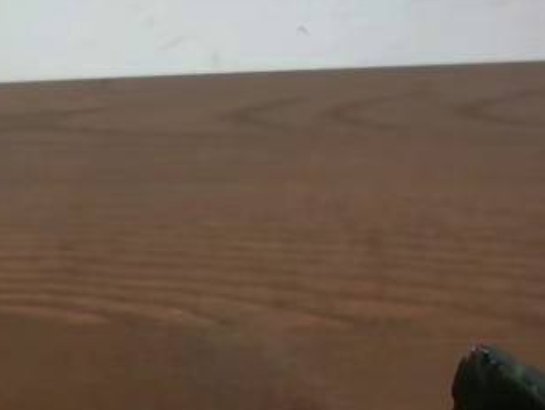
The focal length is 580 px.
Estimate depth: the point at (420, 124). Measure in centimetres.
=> around 50.2 centimetres
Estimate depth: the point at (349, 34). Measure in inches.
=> around 22.8 inches
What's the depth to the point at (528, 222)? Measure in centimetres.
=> around 39.5 centimetres
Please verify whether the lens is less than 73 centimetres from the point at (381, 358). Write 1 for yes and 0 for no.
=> 1
